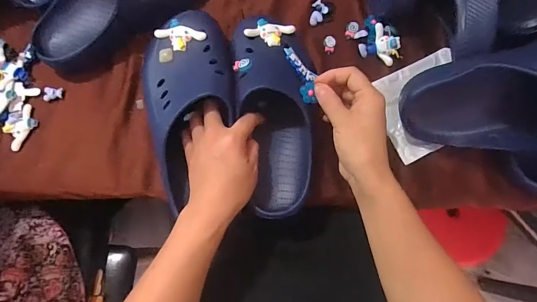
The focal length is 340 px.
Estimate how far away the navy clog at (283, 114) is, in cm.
42.3
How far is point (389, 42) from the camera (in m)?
0.462
